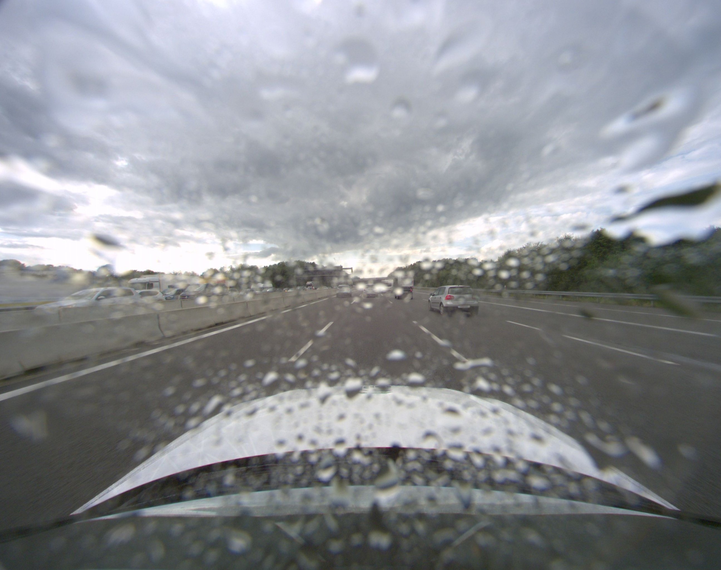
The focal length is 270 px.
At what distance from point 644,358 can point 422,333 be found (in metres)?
4.81

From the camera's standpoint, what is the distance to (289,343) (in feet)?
23.9

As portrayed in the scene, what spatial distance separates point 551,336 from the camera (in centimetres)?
756

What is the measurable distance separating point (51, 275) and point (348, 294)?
2561 centimetres

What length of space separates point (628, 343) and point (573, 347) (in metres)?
1.64

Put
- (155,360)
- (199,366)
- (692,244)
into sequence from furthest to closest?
(692,244)
(155,360)
(199,366)

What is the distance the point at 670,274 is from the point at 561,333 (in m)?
29.1

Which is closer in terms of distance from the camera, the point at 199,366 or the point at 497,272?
the point at 199,366

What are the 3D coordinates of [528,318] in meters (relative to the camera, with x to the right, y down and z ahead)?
(6.92, 1.47, 11.43)

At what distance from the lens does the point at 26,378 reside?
188 inches

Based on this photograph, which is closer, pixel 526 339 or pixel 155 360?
pixel 155 360

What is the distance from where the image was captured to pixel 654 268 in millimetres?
27588

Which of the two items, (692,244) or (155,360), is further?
(692,244)

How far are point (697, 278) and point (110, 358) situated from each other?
3724 cm

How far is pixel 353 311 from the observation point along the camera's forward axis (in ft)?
52.6

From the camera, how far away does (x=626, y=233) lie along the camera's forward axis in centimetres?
3316

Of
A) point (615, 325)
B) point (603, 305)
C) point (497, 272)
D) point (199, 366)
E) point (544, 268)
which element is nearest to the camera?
point (199, 366)

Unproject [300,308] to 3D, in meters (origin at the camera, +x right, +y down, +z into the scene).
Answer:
(-4.50, 1.71, 18.63)

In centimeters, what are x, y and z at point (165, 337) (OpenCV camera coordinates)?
(-622, 165, 841)

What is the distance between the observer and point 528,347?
6241 mm

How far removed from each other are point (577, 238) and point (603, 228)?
10.5 feet

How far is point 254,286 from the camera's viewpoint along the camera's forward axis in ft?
171

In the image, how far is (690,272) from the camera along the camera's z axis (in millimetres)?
24680
